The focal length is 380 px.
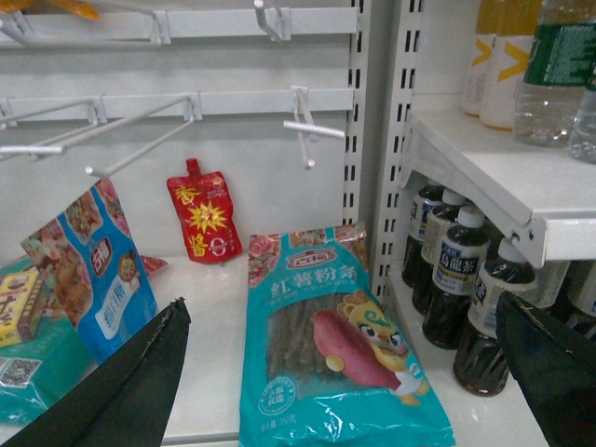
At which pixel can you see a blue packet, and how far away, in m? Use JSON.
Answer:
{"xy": [98, 269], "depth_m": 0.352}

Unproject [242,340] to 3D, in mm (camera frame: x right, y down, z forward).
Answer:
(-82, 139, 483)

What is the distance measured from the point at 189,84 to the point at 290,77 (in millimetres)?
140

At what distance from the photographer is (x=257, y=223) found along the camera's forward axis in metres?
0.642

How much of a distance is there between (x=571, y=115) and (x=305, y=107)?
0.309m

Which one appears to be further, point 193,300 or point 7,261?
point 7,261

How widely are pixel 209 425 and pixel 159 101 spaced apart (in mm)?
411

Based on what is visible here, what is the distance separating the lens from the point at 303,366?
0.402 m

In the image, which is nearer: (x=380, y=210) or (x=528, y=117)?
(x=528, y=117)

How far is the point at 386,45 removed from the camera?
0.543 m

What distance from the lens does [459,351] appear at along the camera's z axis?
478mm

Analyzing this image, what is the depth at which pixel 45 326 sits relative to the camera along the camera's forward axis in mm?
430

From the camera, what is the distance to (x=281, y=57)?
0.512 metres

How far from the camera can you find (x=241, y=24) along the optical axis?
46.3 centimetres

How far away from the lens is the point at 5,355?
39.1cm

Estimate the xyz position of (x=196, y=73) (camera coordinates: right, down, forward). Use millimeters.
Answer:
(-151, -220, 508)

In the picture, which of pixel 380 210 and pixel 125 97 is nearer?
pixel 125 97

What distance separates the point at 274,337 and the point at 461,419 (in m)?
0.243
